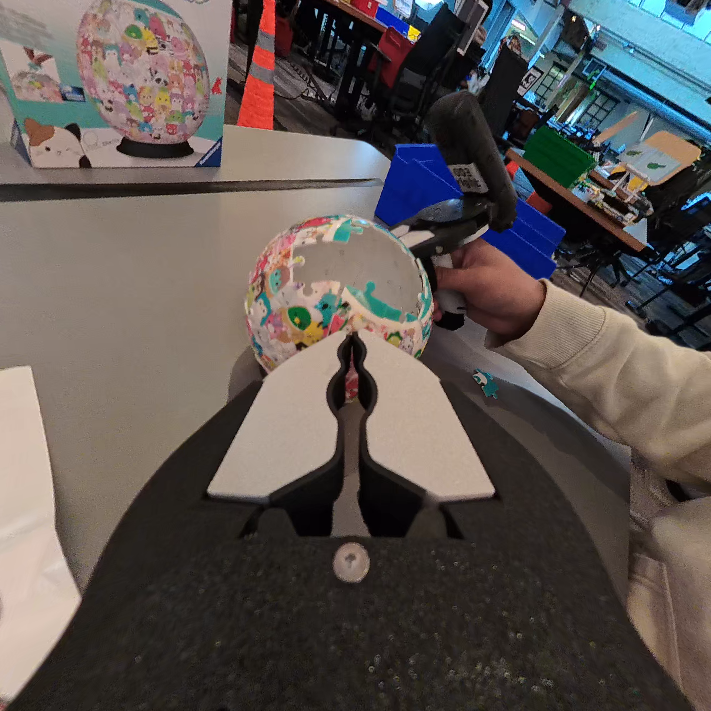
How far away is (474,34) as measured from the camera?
8.058 ft

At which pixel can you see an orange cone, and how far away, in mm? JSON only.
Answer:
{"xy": [259, 69], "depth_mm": 1460}

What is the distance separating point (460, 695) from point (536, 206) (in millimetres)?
2314

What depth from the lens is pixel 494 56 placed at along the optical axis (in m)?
4.906

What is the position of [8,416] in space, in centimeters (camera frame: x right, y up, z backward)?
(-19.1, -3.4, -16.4)

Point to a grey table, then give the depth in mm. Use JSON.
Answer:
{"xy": [134, 269], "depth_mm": 253}

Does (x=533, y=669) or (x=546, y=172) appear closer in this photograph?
(x=533, y=669)

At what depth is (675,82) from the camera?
4.619 m

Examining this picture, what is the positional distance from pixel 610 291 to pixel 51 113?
431.9cm

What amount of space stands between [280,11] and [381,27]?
2.096 meters

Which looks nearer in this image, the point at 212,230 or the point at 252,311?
the point at 252,311

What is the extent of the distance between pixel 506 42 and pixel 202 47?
2.009 meters

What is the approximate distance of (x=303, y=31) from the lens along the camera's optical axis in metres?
3.934

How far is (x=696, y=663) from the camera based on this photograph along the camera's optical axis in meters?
0.199

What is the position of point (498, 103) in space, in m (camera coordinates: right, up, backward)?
(0.835, 1.468, -1.740)

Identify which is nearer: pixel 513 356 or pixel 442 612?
pixel 442 612

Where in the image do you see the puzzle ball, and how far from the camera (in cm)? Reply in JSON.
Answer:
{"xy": [338, 292], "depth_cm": 15.2}

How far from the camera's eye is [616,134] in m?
4.104

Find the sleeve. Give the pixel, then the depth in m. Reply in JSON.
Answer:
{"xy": [615, 384], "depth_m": 0.296}

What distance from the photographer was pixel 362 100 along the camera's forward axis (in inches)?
126.78

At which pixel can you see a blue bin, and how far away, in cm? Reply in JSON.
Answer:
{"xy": [419, 184], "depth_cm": 43.2}

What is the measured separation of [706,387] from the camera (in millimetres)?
277
